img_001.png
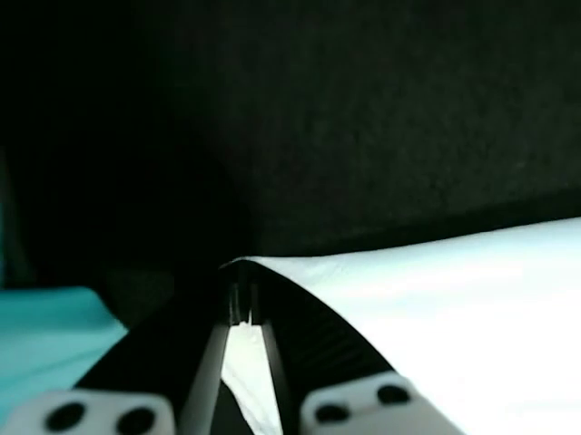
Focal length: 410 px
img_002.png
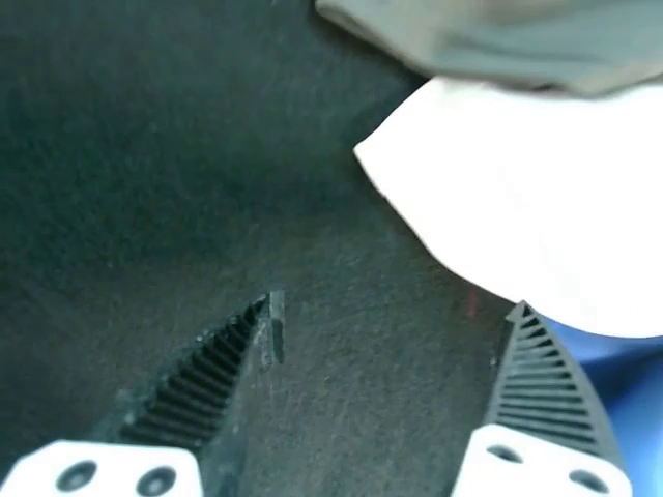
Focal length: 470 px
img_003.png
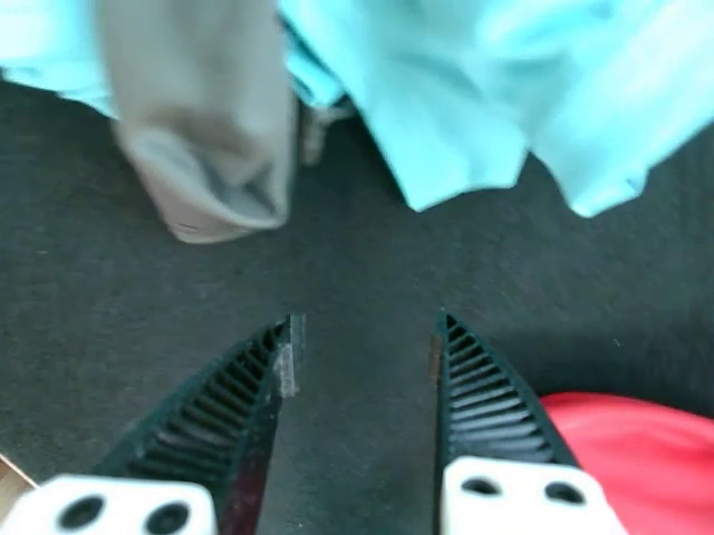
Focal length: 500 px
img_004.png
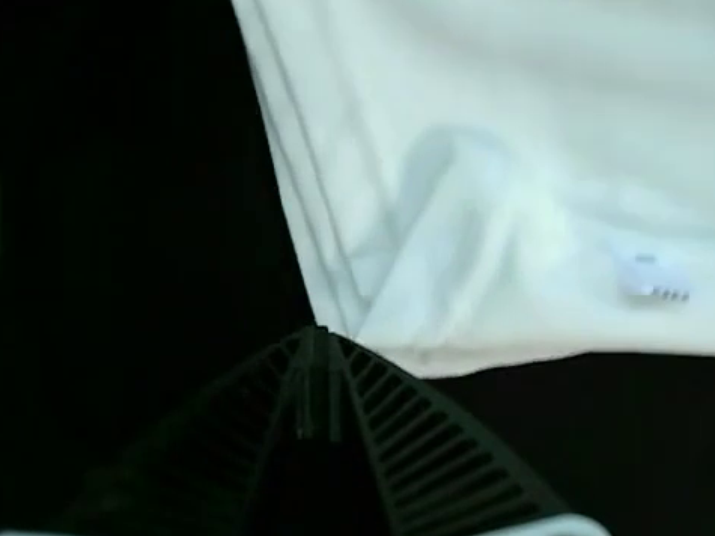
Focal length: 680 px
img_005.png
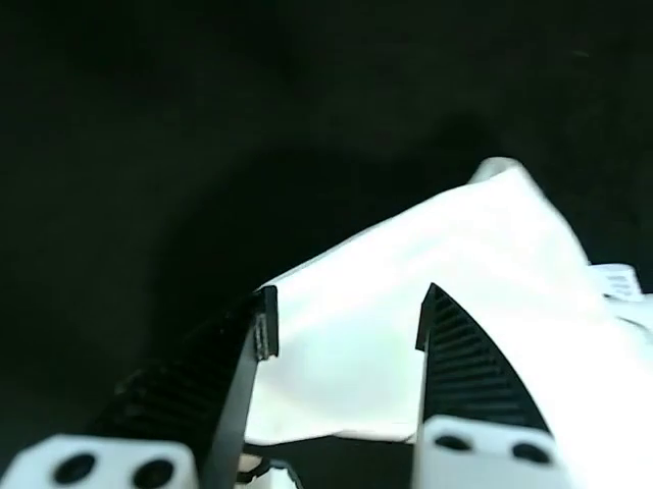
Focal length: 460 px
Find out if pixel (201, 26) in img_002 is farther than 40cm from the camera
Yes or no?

No

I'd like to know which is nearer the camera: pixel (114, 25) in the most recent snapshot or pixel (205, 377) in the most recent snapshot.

pixel (205, 377) in the most recent snapshot

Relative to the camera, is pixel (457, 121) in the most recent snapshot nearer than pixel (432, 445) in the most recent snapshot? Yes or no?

No

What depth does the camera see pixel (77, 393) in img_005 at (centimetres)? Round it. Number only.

23

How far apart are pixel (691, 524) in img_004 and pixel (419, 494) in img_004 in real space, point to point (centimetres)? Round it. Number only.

14

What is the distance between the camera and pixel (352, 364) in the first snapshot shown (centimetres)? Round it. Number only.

9

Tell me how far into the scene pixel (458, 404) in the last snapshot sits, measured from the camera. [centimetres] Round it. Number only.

9

